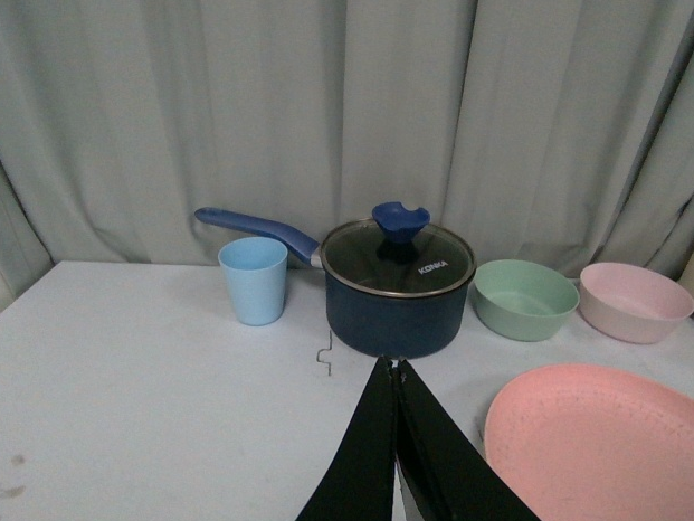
### closer to camera: the point at (608, 436) or the point at (403, 253)?
The point at (608, 436).

### What is the depth value of the pink plate at (595, 438)? I need it in cm.
About 39.1 centimeters.

### Can you tell how far the point at (372, 417) is from the camera? I need it in cm.
About 7.8 centimeters.

